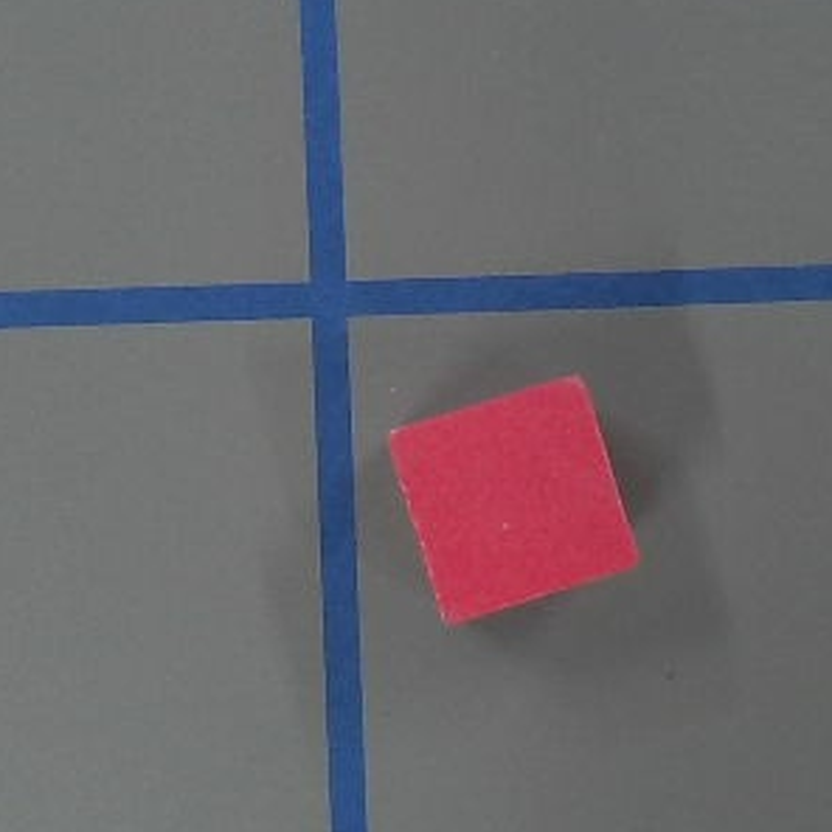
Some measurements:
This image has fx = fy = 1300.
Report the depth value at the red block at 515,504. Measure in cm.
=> 31.0 centimeters
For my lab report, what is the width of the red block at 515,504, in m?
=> 0.048 meters
